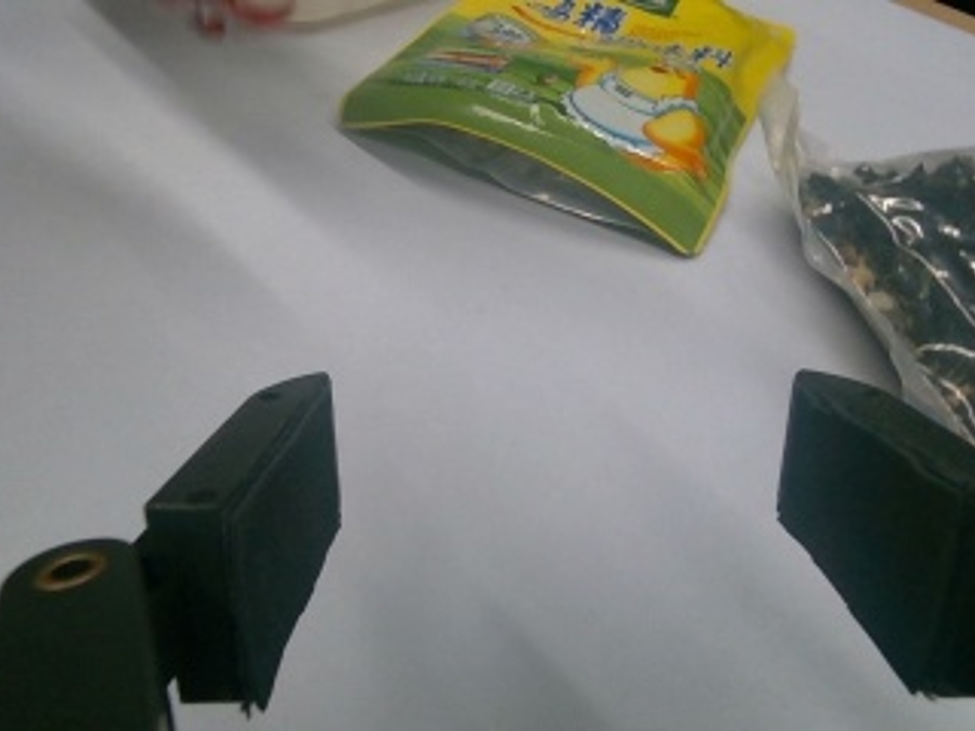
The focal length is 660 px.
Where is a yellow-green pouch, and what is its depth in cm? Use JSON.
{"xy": [574, 105], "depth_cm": 23.8}
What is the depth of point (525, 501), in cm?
16.4
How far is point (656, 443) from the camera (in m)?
0.178
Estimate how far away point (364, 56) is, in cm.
29.6
